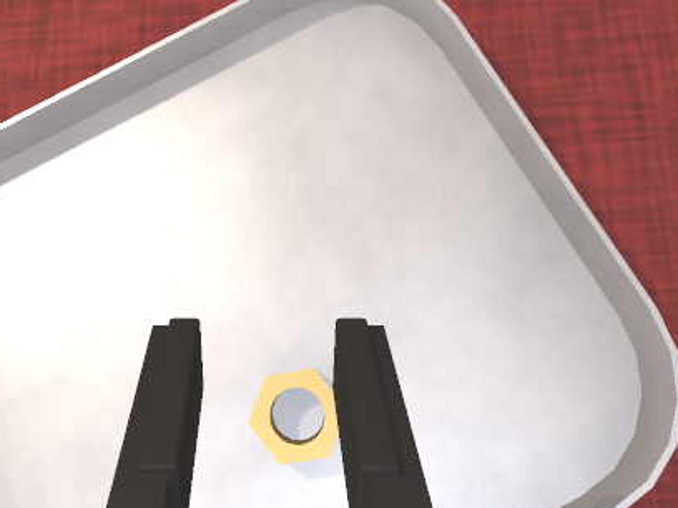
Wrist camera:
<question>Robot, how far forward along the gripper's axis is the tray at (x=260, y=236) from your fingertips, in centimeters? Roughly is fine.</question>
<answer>approx. 13 cm</answer>
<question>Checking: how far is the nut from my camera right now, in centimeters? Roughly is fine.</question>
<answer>approx. 25 cm</answer>
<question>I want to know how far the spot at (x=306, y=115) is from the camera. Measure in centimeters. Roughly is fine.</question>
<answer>approx. 30 cm</answer>
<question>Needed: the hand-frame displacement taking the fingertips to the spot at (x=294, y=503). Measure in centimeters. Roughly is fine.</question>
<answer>right: 1 cm, down: 12 cm and forward: 7 cm</answer>
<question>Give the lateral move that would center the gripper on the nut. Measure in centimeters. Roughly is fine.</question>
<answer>right: 1 cm</answer>
